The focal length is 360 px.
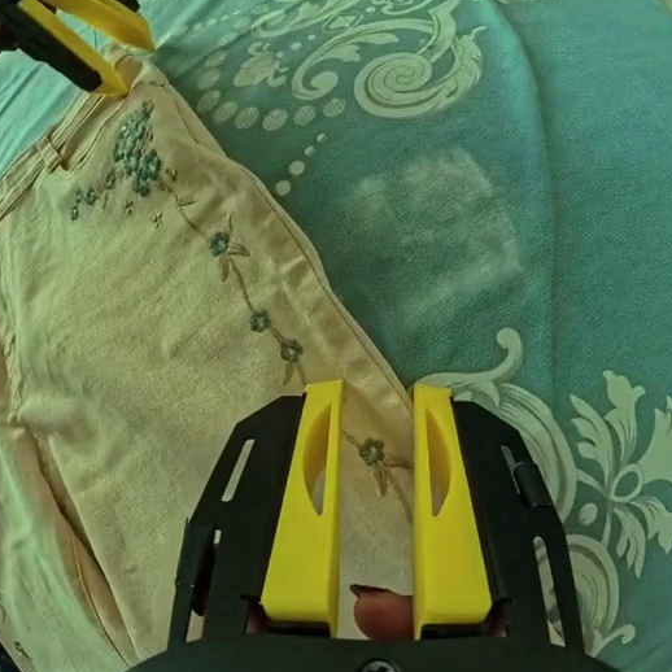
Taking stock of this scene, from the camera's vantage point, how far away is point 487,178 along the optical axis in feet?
0.622

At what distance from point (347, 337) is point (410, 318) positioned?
3.5 centimetres

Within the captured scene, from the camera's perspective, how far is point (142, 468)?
20.3cm

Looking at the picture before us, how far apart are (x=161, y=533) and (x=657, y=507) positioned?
0.308 metres

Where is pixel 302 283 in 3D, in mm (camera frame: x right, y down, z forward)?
(-18, -28, 196)

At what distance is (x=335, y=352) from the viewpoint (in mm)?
188

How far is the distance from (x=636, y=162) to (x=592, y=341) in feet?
0.422

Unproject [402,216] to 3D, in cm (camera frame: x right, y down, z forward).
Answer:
(3.5, -6.7, 19.6)

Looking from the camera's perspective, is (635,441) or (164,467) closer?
(635,441)

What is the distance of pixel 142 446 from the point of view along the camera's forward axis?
20.0 centimetres

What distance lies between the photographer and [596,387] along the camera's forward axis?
16.3 cm

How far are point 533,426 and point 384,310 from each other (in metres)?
0.100

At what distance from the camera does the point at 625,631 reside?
0.434 feet

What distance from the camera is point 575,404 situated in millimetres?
164

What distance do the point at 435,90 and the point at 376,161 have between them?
0.221 ft

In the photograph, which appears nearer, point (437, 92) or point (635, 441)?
point (635, 441)

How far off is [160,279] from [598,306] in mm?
255

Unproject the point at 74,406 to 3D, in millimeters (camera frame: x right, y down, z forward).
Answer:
(-178, 39, 211)

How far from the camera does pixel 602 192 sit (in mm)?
175

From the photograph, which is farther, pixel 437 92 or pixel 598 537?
pixel 437 92

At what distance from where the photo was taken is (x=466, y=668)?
36 mm
